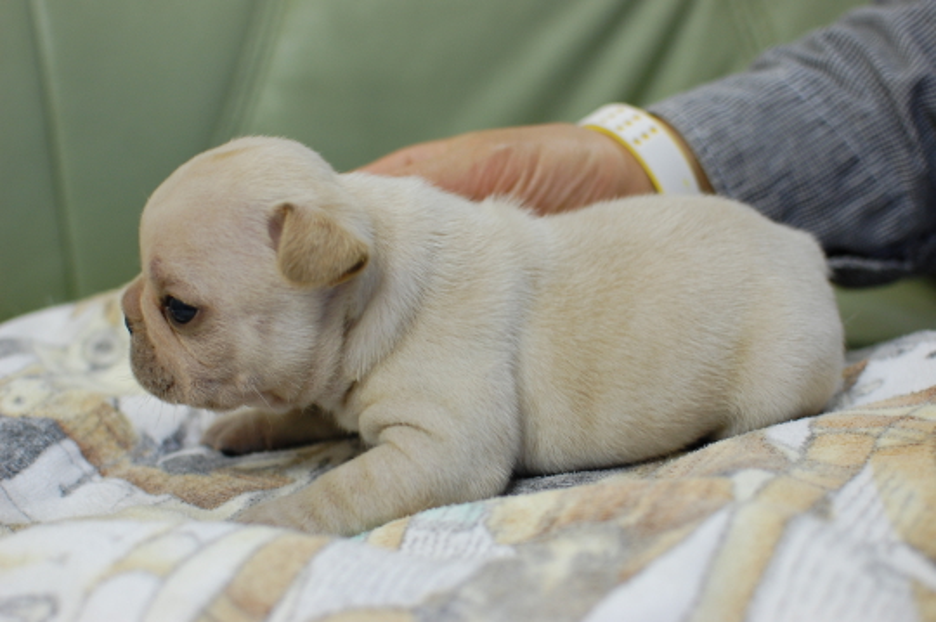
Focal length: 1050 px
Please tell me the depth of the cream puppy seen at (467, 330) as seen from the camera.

29.2 cm

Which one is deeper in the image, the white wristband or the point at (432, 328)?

the white wristband

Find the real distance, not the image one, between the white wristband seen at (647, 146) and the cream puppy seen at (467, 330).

14.6 cm

